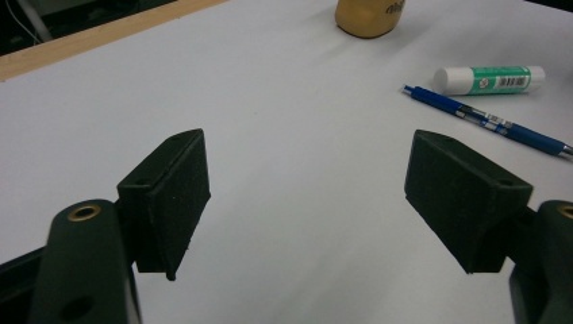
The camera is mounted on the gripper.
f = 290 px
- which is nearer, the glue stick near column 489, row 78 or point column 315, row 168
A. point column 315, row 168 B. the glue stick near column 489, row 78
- A. point column 315, row 168
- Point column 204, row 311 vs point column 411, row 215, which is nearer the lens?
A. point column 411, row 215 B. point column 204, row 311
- B. point column 204, row 311
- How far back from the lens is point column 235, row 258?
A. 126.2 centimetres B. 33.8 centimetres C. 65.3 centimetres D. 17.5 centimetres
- D. 17.5 centimetres
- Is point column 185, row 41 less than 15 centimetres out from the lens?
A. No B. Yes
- A. No
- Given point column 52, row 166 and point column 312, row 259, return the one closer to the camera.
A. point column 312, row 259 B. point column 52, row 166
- A. point column 312, row 259
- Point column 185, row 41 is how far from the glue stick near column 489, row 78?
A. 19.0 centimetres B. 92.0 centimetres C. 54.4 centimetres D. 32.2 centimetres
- D. 32.2 centimetres
